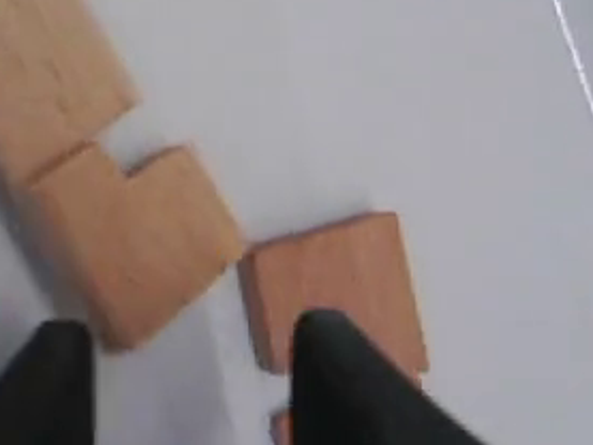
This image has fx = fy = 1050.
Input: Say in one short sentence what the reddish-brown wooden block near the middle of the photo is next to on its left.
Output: It is next to a lighter brown wooden block with a notch in it.
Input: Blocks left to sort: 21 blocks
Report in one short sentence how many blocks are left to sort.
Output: There are 21 blocks left to sort.
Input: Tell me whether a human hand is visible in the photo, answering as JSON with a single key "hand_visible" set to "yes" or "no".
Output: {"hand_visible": "no"}
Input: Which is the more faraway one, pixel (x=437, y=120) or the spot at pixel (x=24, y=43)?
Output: Ranking pixel (x=437, y=120) and the spot at pixel (x=24, y=43) by depth, the farther comes out as pixel (x=437, y=120).
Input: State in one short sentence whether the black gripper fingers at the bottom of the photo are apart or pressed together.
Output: The black gripper fingers are apart.
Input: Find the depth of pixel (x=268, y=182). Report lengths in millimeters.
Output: Relative to the camera, pixel (x=268, y=182) sits at a depth of 160 mm.
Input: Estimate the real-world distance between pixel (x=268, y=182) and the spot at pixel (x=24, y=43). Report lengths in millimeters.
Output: Straight-line distance, pixel (x=268, y=182) to the spot at pixel (x=24, y=43): 45 mm.
